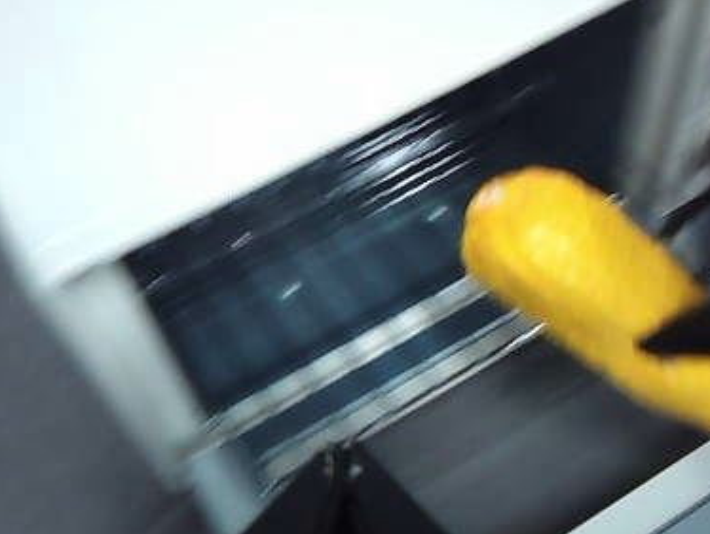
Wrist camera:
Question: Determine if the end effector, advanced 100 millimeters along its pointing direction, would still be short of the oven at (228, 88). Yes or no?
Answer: Yes.

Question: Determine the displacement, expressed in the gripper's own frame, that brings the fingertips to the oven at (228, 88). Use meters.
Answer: 0.044 meters to the left, then 0.031 meters up, then 0.225 meters forward.

